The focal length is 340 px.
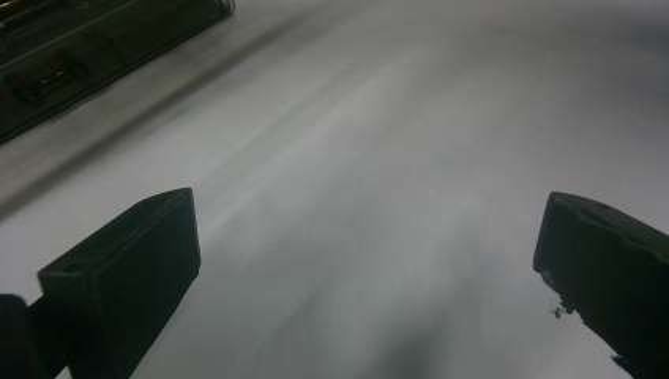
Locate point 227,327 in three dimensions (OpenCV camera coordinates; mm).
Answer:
(-40, 51, 127)

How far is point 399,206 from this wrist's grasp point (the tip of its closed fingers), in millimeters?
46

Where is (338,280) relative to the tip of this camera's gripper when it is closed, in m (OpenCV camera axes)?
(-0.008, 0.029, 0.023)

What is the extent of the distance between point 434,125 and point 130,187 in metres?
0.154

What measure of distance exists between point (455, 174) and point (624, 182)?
3.12 inches

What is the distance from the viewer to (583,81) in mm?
198

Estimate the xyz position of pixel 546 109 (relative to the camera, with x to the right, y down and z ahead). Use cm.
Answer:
(11.6, -4.4, 18.6)

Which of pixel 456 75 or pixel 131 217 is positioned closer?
pixel 131 217

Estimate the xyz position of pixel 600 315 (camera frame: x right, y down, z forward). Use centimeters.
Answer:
(5.3, 2.5, 6.8)

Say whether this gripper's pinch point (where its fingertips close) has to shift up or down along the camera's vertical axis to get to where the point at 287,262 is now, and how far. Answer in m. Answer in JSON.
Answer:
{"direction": "down", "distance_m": 0.023}

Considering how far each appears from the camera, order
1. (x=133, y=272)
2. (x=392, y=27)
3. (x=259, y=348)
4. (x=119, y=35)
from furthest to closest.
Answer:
(x=392, y=27) → (x=119, y=35) → (x=259, y=348) → (x=133, y=272)

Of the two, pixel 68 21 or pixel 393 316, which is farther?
pixel 68 21

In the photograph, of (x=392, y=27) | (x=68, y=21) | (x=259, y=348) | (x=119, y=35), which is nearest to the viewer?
(x=259, y=348)

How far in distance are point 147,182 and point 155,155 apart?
0.053 feet

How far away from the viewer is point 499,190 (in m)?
0.158

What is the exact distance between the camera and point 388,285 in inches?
5.33

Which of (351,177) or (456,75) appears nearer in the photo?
(351,177)

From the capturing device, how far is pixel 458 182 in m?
0.161

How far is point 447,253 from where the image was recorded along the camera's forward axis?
14.2 cm

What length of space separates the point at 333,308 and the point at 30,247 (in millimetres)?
132

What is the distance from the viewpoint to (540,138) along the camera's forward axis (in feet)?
0.574

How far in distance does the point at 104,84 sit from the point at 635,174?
28.3 centimetres

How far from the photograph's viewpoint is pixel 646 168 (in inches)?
6.48

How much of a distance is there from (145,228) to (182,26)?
7.50 inches

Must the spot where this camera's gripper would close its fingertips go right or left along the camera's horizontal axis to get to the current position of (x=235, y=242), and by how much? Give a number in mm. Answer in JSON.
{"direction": "left", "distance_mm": 52}

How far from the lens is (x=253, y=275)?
0.138 m

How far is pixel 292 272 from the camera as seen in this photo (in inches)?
5.46
